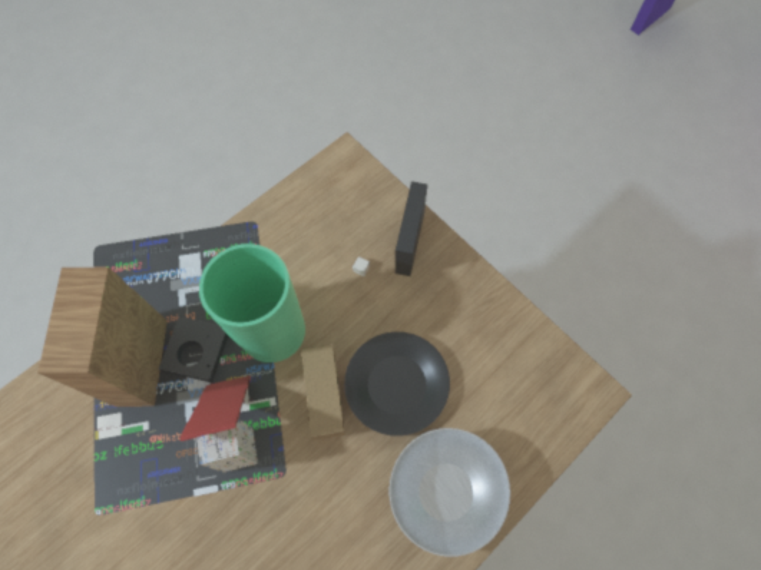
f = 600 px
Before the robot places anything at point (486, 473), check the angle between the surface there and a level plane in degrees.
45
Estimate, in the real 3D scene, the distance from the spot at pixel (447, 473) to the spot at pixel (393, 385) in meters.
0.16
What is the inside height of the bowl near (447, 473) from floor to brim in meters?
0.06
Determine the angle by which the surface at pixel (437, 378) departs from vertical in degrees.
63
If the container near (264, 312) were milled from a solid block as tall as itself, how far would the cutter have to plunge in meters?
0.20
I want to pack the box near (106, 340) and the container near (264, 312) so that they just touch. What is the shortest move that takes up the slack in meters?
0.12
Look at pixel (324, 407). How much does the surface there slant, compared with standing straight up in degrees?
90
